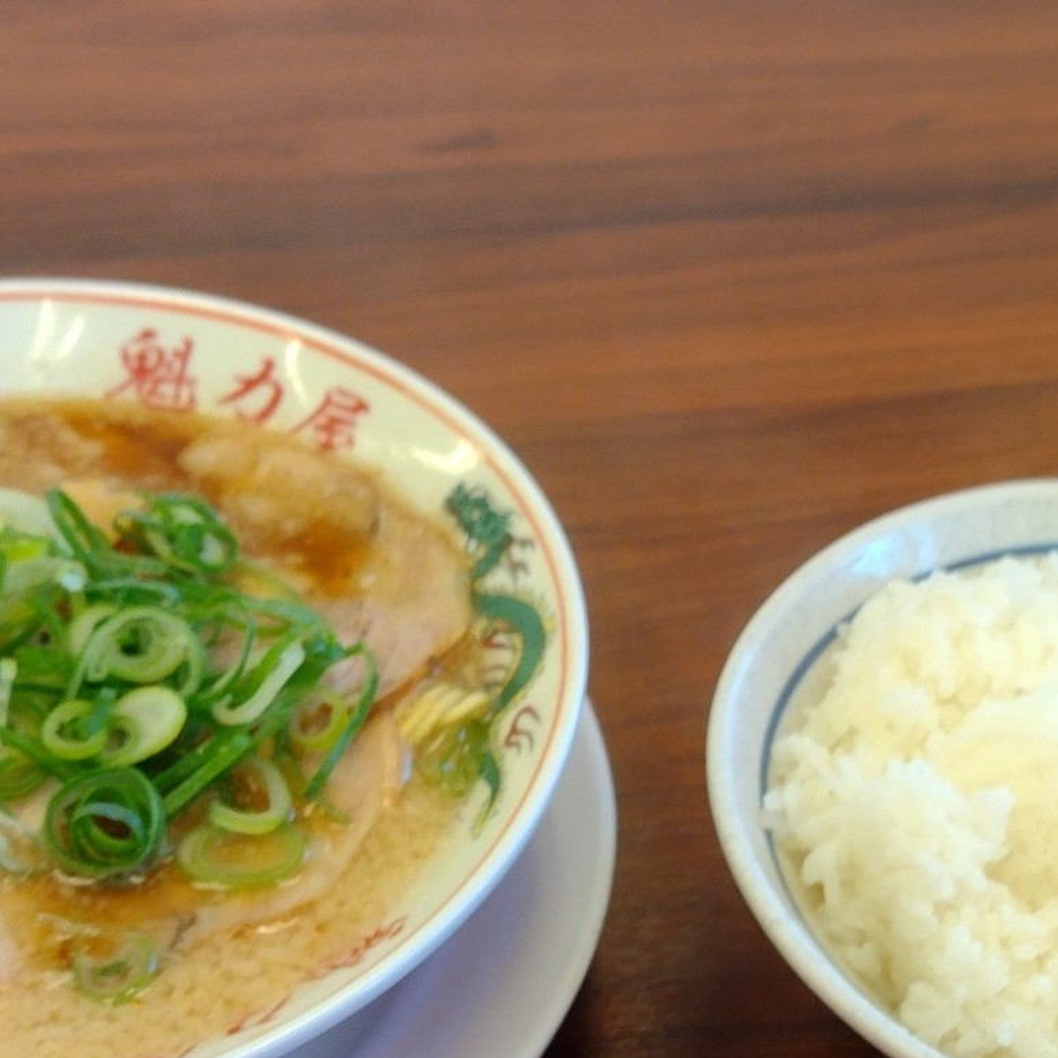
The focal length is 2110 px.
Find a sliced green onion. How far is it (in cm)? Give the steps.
Position in the image: (240, 857)
Edge pixels: (175, 860), (304, 854)
Apparent size = sqrt((304 - 175)^2 + (860 - 854)^2) = 129 px
Physical size ≈ 2.2 cm
Depth = focal length * physical size / apparent size = 2110 * 2.2 / 129 = 36.0 cm
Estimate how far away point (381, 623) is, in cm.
39.7
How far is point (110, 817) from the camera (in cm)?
35.0
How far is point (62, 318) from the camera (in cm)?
43.3
